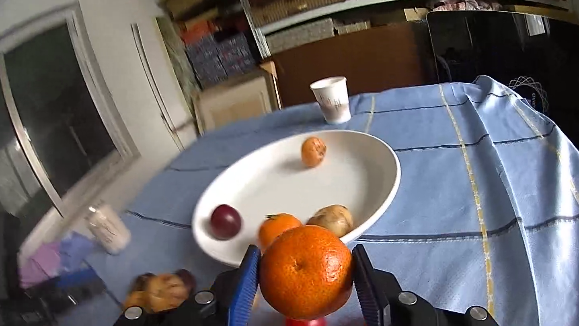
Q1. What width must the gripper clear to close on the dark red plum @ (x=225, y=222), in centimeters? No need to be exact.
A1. Roughly 4 cm.

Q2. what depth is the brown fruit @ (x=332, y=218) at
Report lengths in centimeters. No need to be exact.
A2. It's 21 cm away.

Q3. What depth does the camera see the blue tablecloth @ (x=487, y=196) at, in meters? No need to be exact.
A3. 0.21 m, roughly.

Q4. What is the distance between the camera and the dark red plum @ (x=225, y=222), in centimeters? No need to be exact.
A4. It's about 26 cm away.

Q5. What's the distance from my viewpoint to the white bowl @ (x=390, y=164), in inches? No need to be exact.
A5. That's 11 in.

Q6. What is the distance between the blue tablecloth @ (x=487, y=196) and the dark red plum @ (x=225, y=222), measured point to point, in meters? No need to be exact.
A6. approx 0.29 m

